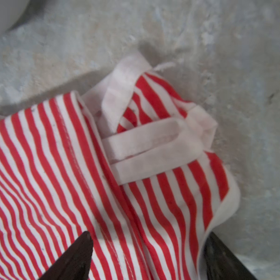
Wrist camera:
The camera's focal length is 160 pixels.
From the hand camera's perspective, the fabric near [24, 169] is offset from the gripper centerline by 1.3 in up.
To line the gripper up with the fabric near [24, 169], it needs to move 2.9 in to the left.
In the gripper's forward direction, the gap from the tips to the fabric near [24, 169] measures 0.8 in.
